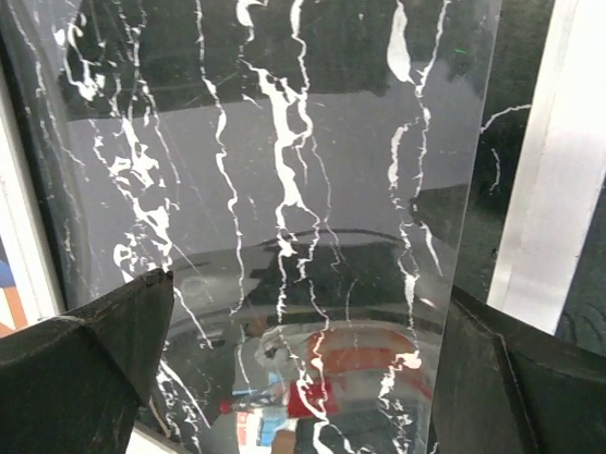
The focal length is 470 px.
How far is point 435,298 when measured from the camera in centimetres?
12.4

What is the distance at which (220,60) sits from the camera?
0.211 meters

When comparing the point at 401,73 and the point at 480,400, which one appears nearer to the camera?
the point at 480,400

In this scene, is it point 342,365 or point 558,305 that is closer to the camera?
point 558,305

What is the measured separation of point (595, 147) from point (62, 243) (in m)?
0.337

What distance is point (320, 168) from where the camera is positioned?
20.7 cm

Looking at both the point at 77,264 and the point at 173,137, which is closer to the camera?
the point at 173,137

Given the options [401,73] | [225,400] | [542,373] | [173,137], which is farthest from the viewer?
[225,400]

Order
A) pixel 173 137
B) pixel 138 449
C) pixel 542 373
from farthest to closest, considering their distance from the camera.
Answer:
pixel 138 449
pixel 173 137
pixel 542 373

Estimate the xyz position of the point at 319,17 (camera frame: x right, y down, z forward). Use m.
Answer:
(0.007, -0.080, 0.180)

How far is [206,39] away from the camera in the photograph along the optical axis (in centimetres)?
21.1

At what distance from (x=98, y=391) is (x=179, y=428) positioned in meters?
0.299

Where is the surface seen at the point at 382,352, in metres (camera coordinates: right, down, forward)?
(0.039, 0.061, 0.231)

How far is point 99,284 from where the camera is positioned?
1.124 ft

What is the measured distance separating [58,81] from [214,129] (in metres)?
0.115

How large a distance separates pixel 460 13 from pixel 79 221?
0.273 meters

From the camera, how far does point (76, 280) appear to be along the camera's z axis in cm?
35.7

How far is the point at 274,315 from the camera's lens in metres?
0.260

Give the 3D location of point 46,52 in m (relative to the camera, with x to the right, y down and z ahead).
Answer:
(-0.146, -0.099, 0.271)

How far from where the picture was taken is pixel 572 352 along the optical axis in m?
0.082

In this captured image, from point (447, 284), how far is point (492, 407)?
11.4 centimetres

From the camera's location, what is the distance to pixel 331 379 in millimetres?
257

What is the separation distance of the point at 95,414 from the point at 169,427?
309 millimetres
